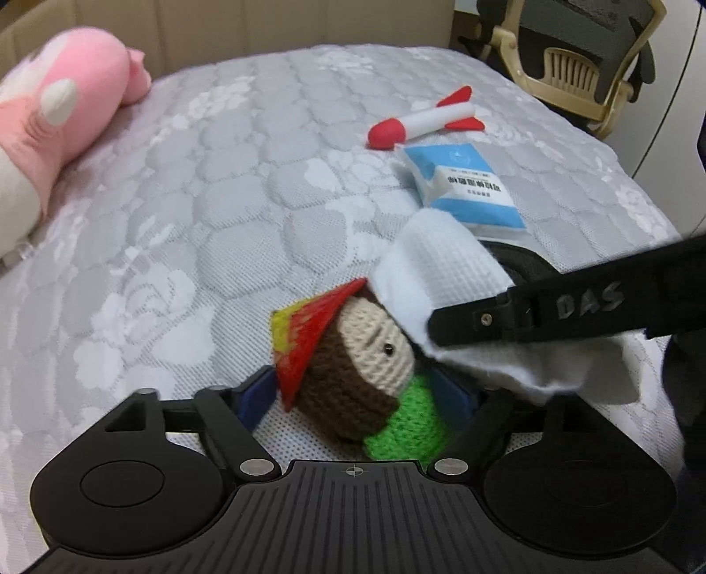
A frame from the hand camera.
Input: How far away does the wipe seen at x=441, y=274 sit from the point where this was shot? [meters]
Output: I'd say 0.162 meters.
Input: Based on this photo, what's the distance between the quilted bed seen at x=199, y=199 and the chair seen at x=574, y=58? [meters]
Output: ~0.972 meters
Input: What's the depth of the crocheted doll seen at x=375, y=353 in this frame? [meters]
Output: About 0.130 meters.
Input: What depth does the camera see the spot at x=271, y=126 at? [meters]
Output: Somewhere near 0.366 meters.
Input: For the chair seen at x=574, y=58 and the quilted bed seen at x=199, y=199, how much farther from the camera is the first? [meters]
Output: Depth difference is 0.286 meters.
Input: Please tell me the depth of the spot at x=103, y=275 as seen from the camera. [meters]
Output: About 0.229 meters.
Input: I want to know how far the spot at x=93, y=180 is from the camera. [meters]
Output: The camera is 0.308 meters from the spot at x=93, y=180.
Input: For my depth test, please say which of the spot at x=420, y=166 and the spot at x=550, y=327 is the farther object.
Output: The spot at x=420, y=166 is deeper.
